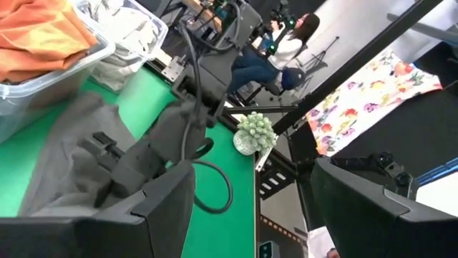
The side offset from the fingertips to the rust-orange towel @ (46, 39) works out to 28 cm to the left.
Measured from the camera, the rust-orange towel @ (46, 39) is 34 cm away.
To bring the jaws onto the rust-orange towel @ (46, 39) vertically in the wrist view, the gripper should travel 7 cm up.
